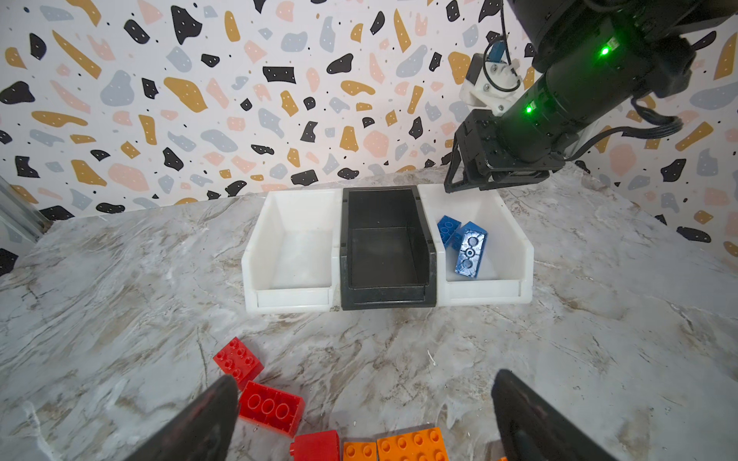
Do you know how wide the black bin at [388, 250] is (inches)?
Roughly 4.7 inches.

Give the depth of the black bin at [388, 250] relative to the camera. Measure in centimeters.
Roughly 42.7 centimeters.

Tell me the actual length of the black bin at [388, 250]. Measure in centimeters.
Roughly 18.2 centimeters.

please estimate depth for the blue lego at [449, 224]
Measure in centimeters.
Roughly 43.6 centimeters.

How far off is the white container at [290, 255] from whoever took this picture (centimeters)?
Roughly 42.8 centimeters.

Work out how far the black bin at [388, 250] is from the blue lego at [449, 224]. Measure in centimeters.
Roughly 11.3 centimeters.

